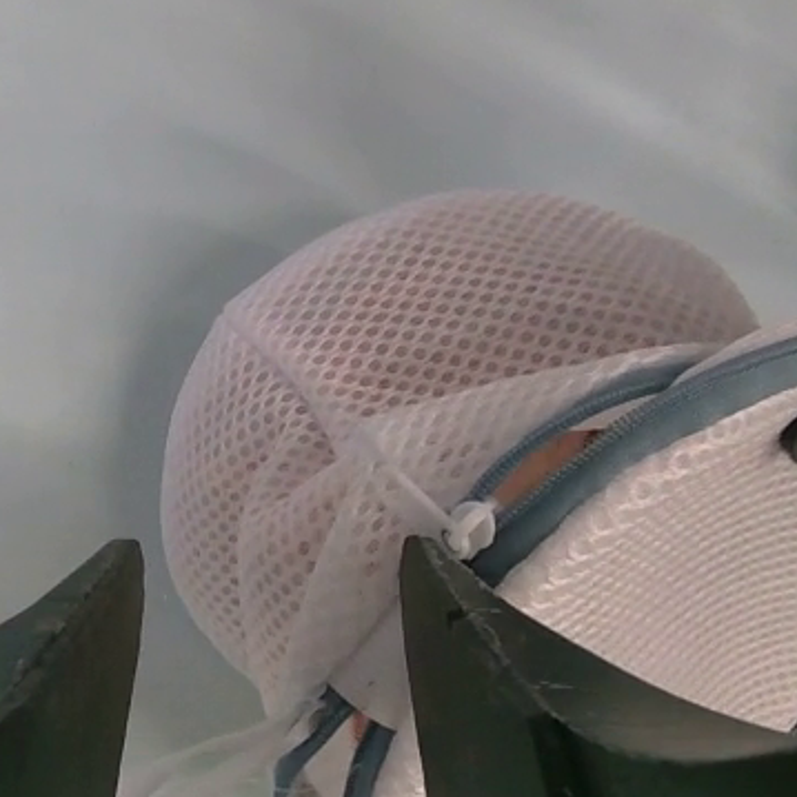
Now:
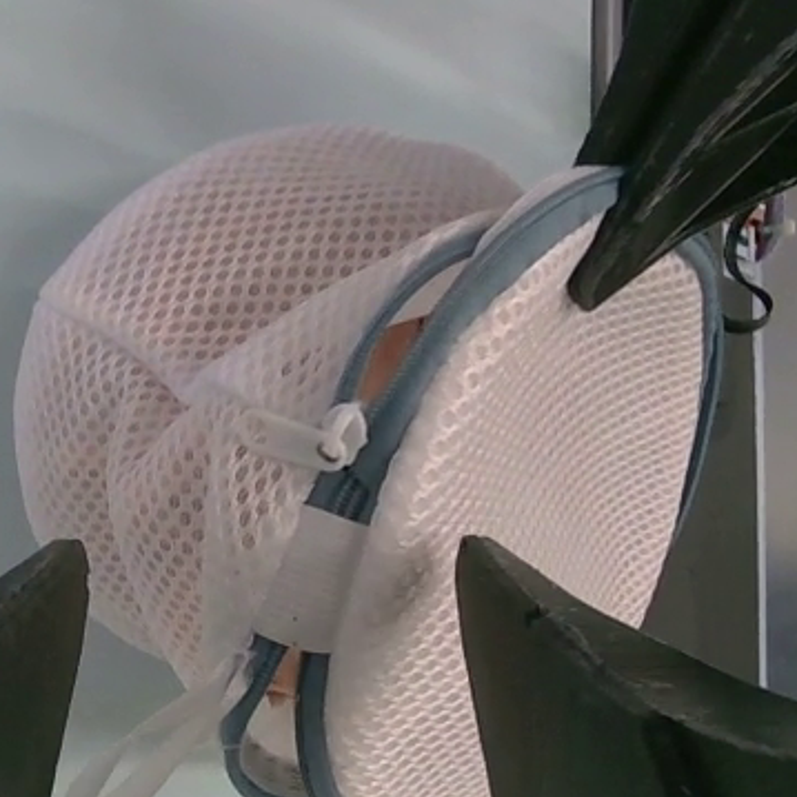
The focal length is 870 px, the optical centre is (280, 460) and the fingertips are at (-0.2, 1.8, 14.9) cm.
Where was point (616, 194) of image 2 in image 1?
out of view
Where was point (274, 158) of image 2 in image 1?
[489, 221]
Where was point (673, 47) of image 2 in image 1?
out of view
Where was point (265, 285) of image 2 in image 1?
[450, 354]
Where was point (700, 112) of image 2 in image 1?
out of view
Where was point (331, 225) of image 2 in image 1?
[534, 306]
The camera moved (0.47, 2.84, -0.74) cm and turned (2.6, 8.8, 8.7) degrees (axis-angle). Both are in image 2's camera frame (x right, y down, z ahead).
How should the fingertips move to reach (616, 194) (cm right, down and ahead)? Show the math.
In image 1: out of view, so can't triangulate
Depth ≈ 17.1 cm
Right of the camera = (x - centre x) * depth / focal length = (616 - 280) * 17.1 / 870 = 6.6 cm
Down from the camera = (y - centre y) * depth / focal length = (194 - 460) * 17.1 / 870 = -5.2 cm
From the fingertips = (right, down, depth) - fingertips = (6.6, -5.2, 17.1) - (-0.2, 1.8, 14.9) = (6.8, -7.0, 2.2) cm
Between the fingers? no
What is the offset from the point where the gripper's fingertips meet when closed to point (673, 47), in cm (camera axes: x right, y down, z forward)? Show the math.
In image 1: out of view, so can't triangulate
Depth ≈ 15.9 cm
Right of the camera = (x - centre x) * depth / focal length = (673 - 280) * 15.9 / 870 = 7.2 cm
Down from the camera = (y - centre y) * depth / focal length = (47 - 460) * 15.9 / 870 = -7.5 cm
From the fingertips = (right, down, depth) - fingertips = (7.2, -7.5, 15.9) - (-0.2, 1.8, 14.9) = (7.4, -9.3, 1.0) cm
Between the fingers? no
